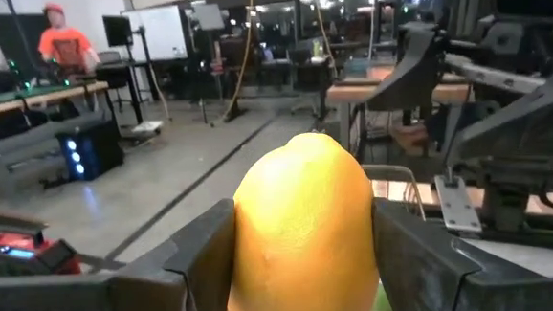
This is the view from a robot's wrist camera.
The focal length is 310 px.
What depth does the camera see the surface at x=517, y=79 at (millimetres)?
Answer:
around 204 mm
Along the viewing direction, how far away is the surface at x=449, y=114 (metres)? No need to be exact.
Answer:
around 1.62 m
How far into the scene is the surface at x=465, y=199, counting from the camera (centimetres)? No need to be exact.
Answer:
around 55 cm
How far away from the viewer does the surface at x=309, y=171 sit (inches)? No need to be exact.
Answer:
around 4 in
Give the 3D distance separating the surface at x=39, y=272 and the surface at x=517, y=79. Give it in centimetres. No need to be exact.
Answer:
around 166 cm
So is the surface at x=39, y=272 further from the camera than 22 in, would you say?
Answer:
yes
